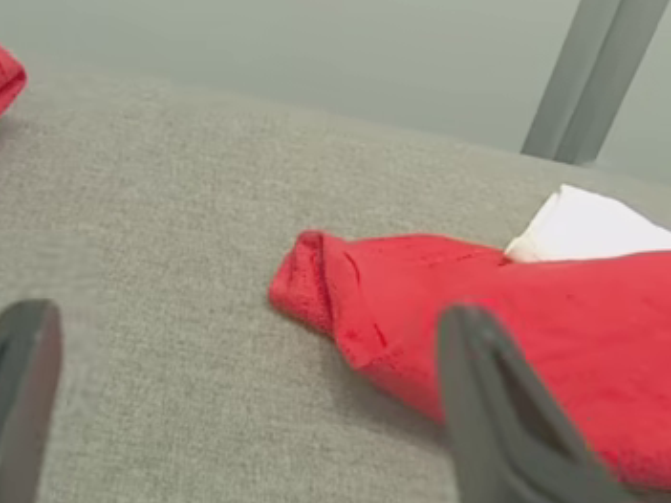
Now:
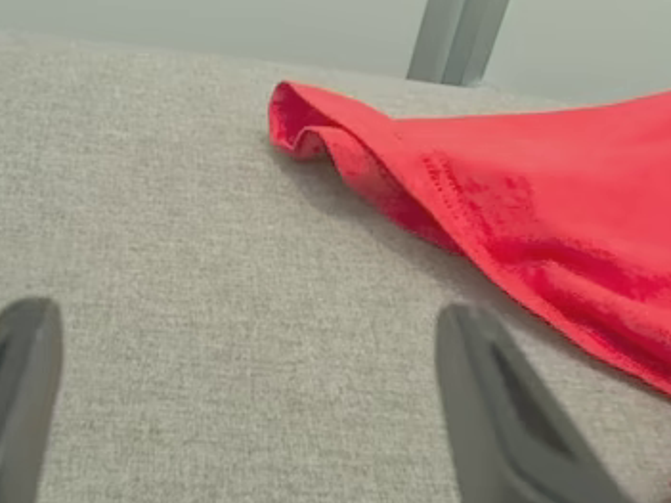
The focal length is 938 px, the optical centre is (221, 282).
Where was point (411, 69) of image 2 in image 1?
[527, 147]
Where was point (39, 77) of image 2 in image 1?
[208, 127]
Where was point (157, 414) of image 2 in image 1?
[329, 435]
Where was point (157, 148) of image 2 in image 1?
[318, 201]
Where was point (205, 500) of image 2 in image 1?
out of view
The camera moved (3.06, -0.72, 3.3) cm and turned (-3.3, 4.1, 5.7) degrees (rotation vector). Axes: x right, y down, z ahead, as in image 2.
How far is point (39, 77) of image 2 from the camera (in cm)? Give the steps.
Match in image 1: (208, 127)
Lens distortion: small
With the camera's turn undone = (208, 127) rotated by (3.3, -4.1, -5.7) degrees = (122, 76)
Parallax in x = 122 − 39 = 83 px
Pixels from centre = 122 − 221 = -99 px
Depth = (focal length × move right − pixels from centre × move ahead) / parallax = (938 × 3.06 − (-99) × 3.3) / 83 = (2870.28 − (-326.7)) / 83 = 3196.98 / 83 = 38.5 cm
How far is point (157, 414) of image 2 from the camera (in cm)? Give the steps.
Match in image 1: (329, 435)
Lens distortion: small
With the camera's turn undone = (329, 435) rotated by (3.3, -4.1, -5.7) degrees = (273, 371)
Parallax in x = 273 − 157 = 116 px
Pixels from centre = 273 − 221 = 52 px
Depth = (focal length × move right − pixels from centre × move ahead) / parallax = (938 × 3.06 − 52 × 3.3) / 116 = (2870.28 − 171.6) / 116 = 2698.68 / 116 = 23.3 cm
